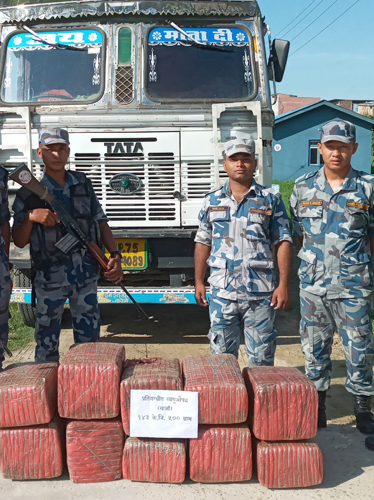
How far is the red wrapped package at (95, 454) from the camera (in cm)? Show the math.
Endpoints: (95, 419), (95, 482)
Real size ≈ 29.8 cm
Apparent size = 482 - 419 = 63 px
Focal length ≈ 580 px
Depth = focal length × real size / apparent size = 580 × 29.8 / 63 = 274.3 cm
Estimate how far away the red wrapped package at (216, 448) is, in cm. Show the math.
Endpoints: (188, 452), (252, 452)
Real size ≈ 29.7 cm
Apparent size = 252 - 188 = 64 px
Depth = focal length × real size / apparent size = 580 × 29.7 / 64 = 269.2 cm
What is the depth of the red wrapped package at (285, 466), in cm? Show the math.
Endpoints: (256, 463), (323, 463)
Real size ≈ 31.0 cm
Apparent size = 323 - 256 = 67 px
Depth = focal length × real size / apparent size = 580 × 31.0 / 67 = 268.4 cm
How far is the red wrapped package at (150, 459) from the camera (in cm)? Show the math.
Endpoints: (122, 459), (185, 459)
Real size ≈ 30.0 cm
Apparent size = 185 - 122 = 63 px
Depth = focal length × real size / apparent size = 580 × 30.0 / 63 = 276.2 cm
